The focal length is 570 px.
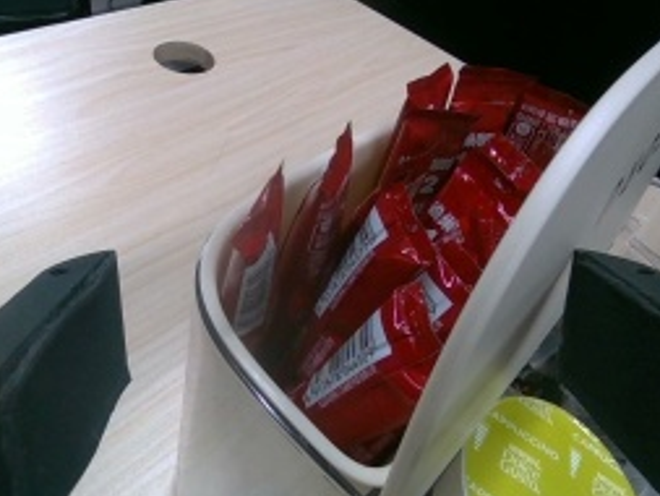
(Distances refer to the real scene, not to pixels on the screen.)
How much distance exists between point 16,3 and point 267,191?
3.046 feet

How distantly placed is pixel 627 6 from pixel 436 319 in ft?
2.740

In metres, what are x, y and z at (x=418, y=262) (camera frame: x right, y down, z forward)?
(0.020, 0.003, 0.132)

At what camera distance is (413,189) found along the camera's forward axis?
0.185m

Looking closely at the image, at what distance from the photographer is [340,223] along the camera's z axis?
0.510 ft

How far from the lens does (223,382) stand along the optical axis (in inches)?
5.16

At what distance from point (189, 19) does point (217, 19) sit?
2.7cm

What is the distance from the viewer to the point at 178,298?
0.287 metres

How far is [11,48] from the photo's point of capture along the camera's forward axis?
38.9 cm

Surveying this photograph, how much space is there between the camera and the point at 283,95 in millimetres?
441

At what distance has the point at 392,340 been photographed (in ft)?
0.402

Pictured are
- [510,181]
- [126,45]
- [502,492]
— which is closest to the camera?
[502,492]

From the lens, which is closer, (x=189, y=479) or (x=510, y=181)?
(x=510, y=181)

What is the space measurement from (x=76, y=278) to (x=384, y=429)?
0.253ft

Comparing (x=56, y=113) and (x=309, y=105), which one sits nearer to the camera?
(x=56, y=113)

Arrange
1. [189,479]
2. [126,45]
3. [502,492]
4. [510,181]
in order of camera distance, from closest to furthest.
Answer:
[502,492] → [510,181] → [189,479] → [126,45]

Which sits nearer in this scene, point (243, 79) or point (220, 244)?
point (220, 244)

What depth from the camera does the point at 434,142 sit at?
180 mm

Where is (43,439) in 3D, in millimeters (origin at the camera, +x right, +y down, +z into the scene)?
(-36, 24, 67)

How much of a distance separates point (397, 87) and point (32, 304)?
1.509 ft

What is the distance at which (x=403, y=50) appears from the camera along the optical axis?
0.551m

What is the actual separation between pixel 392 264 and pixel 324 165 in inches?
1.53

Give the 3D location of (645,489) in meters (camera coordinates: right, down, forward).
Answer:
(0.093, 0.071, 0.175)
